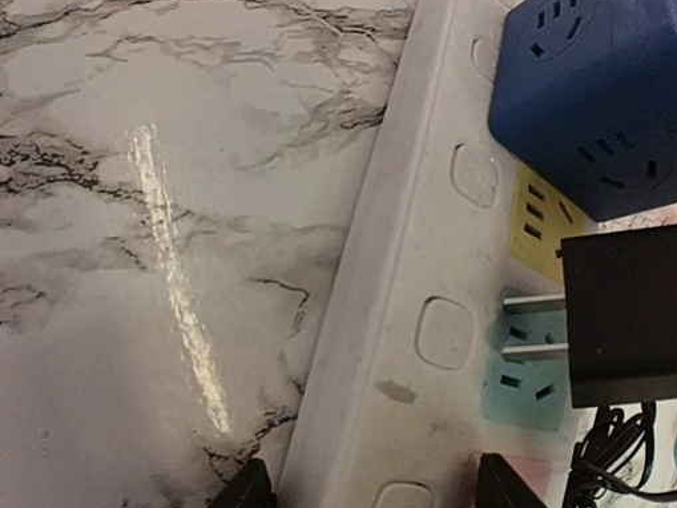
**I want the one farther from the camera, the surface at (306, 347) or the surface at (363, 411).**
The surface at (306, 347).

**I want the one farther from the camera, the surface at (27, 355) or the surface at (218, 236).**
The surface at (218, 236).

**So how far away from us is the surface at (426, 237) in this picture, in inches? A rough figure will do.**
4 inches.

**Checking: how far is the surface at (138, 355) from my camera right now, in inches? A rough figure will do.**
4 inches.

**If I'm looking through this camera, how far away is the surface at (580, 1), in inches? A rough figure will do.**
4 inches.

